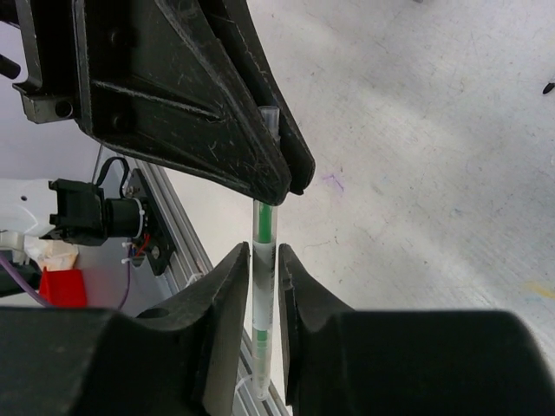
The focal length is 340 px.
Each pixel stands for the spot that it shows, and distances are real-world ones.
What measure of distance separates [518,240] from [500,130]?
0.064 m

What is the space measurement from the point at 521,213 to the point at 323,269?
0.148 metres

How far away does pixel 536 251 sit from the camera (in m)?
0.180

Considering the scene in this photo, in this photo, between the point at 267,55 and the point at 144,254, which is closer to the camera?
the point at 267,55

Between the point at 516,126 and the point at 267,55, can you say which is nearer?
the point at 516,126

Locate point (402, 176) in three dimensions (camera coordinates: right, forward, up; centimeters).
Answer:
(8.8, 23.8, 2.6)

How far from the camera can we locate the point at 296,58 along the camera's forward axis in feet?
1.045

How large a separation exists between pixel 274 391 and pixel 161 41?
0.321 meters

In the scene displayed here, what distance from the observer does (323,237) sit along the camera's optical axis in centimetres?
28.8

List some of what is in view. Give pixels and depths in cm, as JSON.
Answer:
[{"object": "upright thin green-and-white pen", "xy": [263, 261], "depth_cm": 13.8}]

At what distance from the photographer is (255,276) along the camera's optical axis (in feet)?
0.469

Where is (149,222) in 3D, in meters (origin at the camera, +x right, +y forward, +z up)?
(-0.203, 0.537, -0.014)

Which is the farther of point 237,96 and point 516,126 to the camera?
point 516,126

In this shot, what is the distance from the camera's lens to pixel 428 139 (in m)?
0.225

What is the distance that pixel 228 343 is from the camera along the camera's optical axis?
0.113 meters

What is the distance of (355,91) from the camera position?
0.268m

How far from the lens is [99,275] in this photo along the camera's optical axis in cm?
76.3

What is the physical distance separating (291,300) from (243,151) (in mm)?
52
